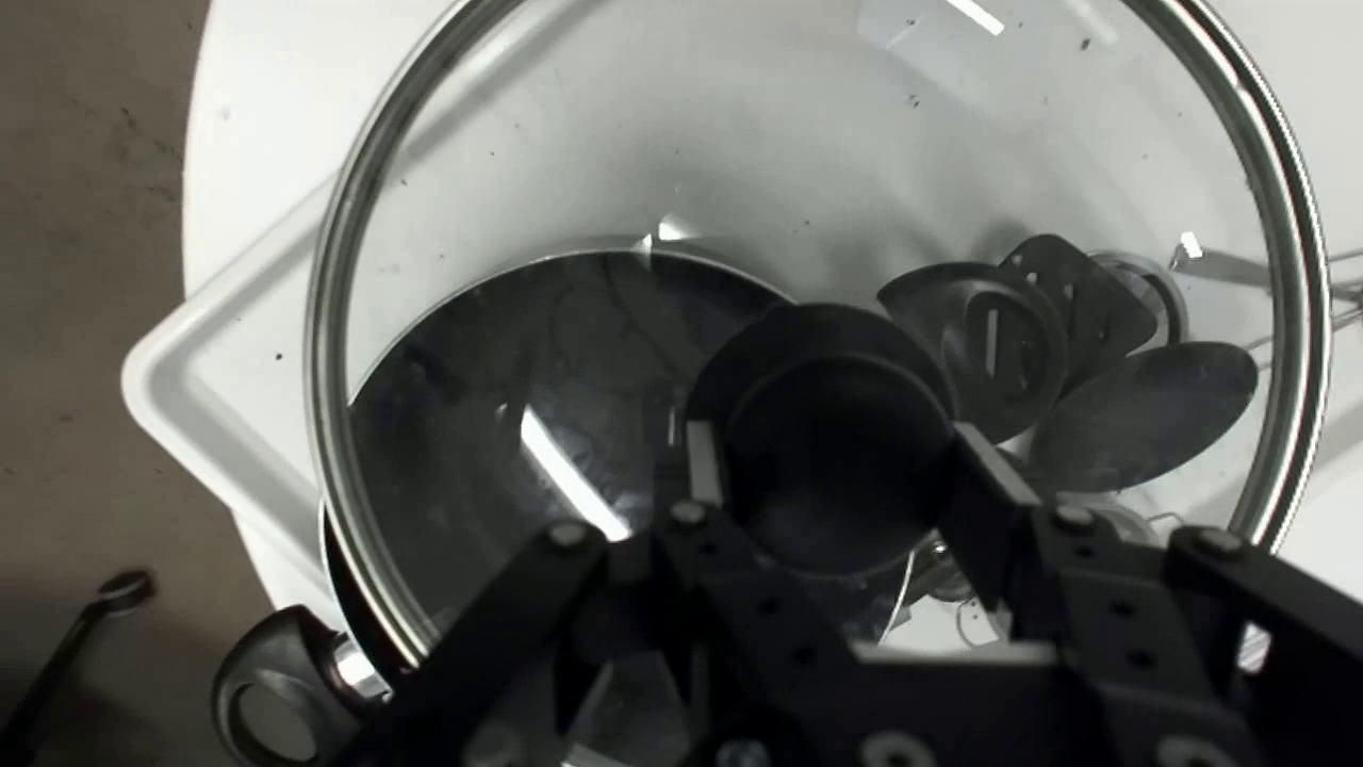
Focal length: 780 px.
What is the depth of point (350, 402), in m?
0.22
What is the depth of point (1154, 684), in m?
0.08
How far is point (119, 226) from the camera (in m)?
1.06
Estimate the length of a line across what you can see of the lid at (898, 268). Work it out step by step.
Physical span ≈ 25.1 cm
Edge pixels: (310, 348), (1314, 212)
Span in the image = sqrt((1314 - 310)^2 + (348 - 212)^2) = 1013 px
